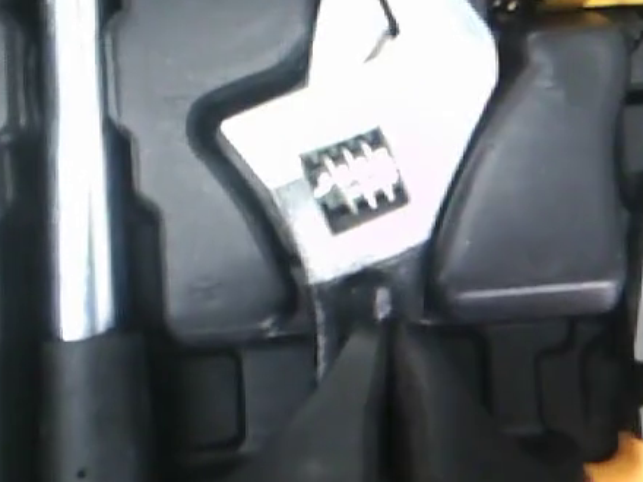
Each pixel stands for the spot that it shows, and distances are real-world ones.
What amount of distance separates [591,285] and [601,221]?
0.035 feet

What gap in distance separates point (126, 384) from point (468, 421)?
60mm

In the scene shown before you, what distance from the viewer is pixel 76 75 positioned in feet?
0.391

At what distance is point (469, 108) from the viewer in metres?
0.117

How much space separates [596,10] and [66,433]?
11.1 centimetres

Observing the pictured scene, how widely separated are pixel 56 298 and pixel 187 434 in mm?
31

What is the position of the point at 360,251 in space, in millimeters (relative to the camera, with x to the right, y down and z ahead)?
(6, 2, 117)

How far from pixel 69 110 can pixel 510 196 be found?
7.3 cm

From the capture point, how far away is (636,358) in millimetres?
117

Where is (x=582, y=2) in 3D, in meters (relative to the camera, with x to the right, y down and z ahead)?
(0.043, -0.040, 0.116)

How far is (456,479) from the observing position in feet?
0.237

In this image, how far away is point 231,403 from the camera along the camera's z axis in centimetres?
12.5

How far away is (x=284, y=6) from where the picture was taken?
0.382 ft

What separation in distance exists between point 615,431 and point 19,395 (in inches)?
3.89

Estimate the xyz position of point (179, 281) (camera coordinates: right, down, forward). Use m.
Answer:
(-0.023, 0.006, 0.117)

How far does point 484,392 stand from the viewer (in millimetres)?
125

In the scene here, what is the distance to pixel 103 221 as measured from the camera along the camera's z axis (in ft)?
0.394

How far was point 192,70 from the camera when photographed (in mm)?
117
